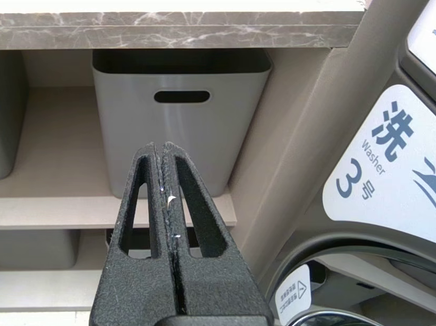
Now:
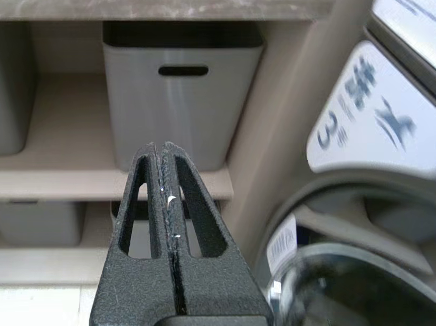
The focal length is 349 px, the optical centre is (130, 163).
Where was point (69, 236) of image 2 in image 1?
[63, 259]
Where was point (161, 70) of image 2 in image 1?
[157, 96]
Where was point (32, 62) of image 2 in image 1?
[21, 77]
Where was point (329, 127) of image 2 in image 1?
[351, 175]
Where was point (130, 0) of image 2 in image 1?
[119, 28]
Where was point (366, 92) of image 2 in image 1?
[399, 144]
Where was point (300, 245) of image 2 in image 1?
[314, 302]
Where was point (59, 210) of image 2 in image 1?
[52, 235]
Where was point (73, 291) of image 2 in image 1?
[68, 314]
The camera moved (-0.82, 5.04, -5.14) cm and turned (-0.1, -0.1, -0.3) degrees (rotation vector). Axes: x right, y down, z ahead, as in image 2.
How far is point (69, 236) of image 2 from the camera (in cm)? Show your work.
In image 1: (63, 259)
Lens distortion: small
Corrected for the turn = (63, 259) rotated by (0.1, 0.1, 0.3) degrees = (63, 258)
Shift in y = 258 - 236 = 22 px
Pixels from centre = 258 - 163 = 95 px
Depth = (focal length · move down - pixels from centre · move ahead) / shift = (349 · 5.04 - 95 · (-5.14)) / 22 = (1758.96 - (-488.3)) / 22 = 2247.26 / 22 = 102.1 cm
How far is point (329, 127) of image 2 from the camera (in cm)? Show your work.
In image 1: (351, 175)
Lens distortion: small
Corrected for the turn = (351, 175) rotated by (0.1, 0.1, 0.3) degrees = (352, 176)
Shift in y = 176 - 127 = 49 px
Pixels from centre = 176 - 163 = 13 px
Depth = (focal length · move down - pixels from centre · move ahead) / shift = (349 · 5.04 - 13 · (-5.14)) / 49 = (1758.96 - (-66.82)) / 49 = 1825.78 / 49 = 37.3 cm
